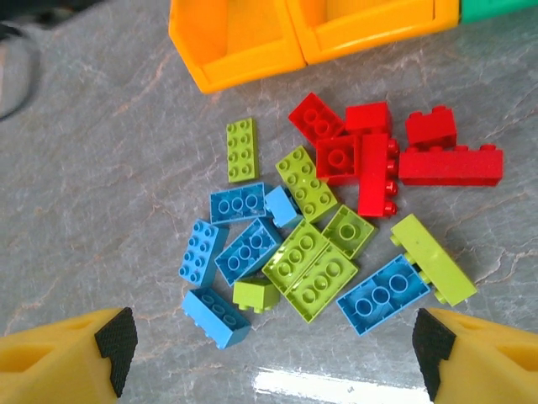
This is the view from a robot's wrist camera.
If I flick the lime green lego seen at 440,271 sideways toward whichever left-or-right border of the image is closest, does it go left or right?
right

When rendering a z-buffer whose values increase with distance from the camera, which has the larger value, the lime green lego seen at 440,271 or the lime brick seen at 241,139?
the lime brick

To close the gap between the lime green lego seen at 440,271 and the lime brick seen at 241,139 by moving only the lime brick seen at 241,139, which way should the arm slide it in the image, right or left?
right

